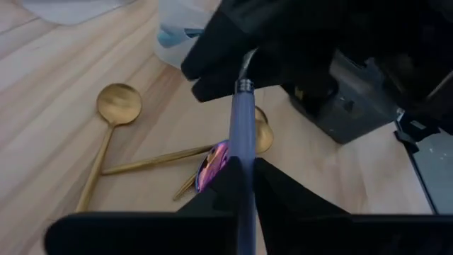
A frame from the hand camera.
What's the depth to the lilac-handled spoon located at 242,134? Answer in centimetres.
11.5
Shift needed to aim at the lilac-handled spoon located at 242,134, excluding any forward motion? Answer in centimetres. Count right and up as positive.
(-0.3, +1.4)
